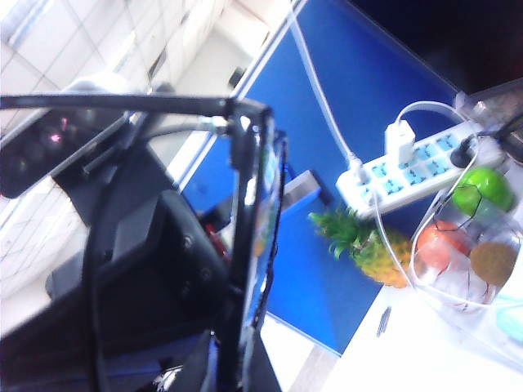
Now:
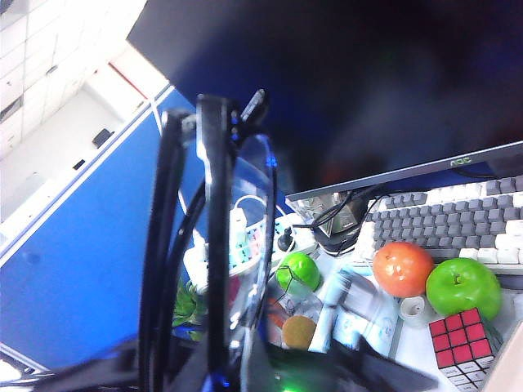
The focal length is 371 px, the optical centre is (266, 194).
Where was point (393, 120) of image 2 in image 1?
out of view
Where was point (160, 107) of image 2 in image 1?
[299, 17]
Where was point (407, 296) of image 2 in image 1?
out of view
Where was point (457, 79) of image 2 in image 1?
out of view
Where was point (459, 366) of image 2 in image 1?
out of view
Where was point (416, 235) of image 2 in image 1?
out of view
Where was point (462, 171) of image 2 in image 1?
out of view
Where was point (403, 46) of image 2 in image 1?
out of view
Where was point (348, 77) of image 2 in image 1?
out of view
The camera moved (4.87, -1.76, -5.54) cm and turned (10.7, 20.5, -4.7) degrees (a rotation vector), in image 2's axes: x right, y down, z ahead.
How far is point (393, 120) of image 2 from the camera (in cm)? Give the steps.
Match in image 1: out of view, so can't triangulate
Estimated depth ≈ 40.8 cm
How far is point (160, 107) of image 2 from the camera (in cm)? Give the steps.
Match in image 1: (299, 17)
Lens distortion: small
Corrected for the turn = (299, 17) rotated by (-10.7, -20.5, 4.7) degrees = (177, 91)
Shift in x = 177 - 160 = 17 px
Pixels from centre = 177 - 266 = -89 px
Depth = (focal length · move right - pixels from centre · move ahead) / shift = (371 · 4.87 - (-89) · (-5.54)) / 17 = (1806.77 - 493.06) / 17 = 1313.71 / 17 = 77.3 cm
